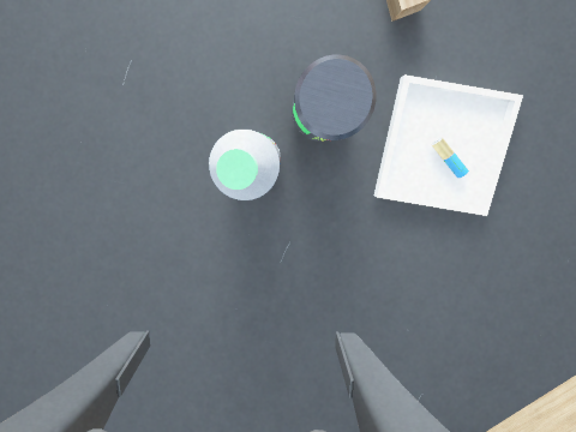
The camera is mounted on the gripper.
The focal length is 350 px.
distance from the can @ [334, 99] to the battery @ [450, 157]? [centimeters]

18.6 cm

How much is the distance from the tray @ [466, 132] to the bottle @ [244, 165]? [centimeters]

28.1 cm

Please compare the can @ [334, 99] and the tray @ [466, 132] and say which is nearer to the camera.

The can

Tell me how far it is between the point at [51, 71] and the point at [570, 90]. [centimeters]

58.3 cm

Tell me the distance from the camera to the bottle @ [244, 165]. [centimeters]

25.5 cm

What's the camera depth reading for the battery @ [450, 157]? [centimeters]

39.1 cm

